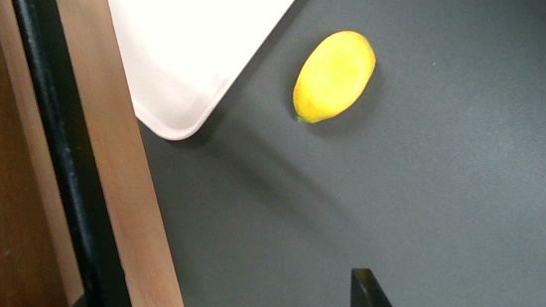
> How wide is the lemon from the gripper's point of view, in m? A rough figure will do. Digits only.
0.05
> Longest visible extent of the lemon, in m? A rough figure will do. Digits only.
0.09
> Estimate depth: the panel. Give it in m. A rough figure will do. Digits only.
0.19
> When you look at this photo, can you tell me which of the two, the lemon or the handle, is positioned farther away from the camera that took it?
lemon
